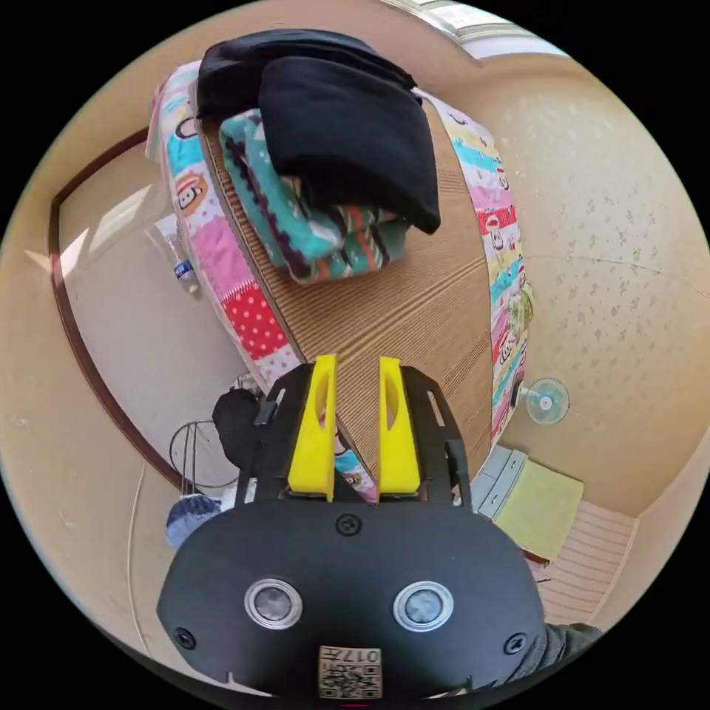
Estimate how far from the lens the point at 253,276 is. In cm, please. Roughly is fine. Leave out the unit.
Answer: 33
